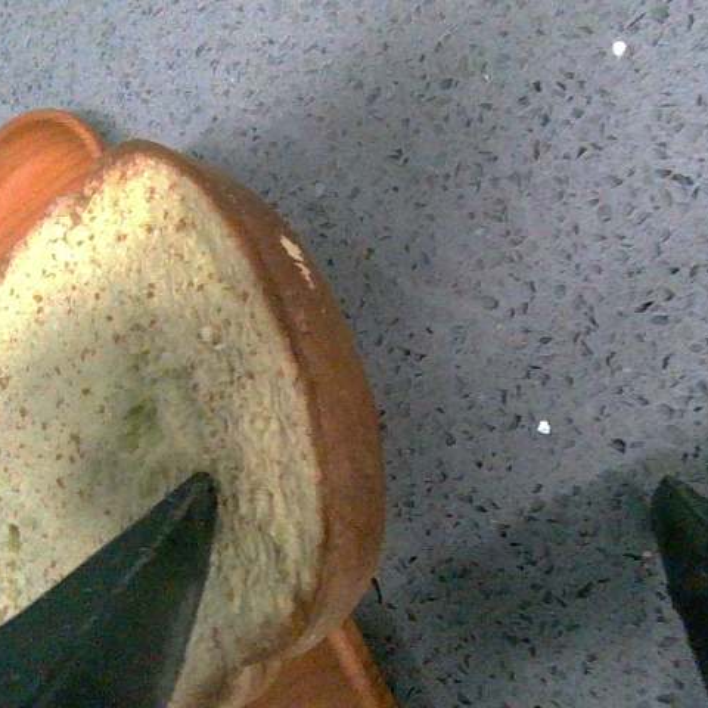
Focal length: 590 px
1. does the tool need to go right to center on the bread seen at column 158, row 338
no
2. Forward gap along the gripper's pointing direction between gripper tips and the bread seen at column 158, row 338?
17 millimetres
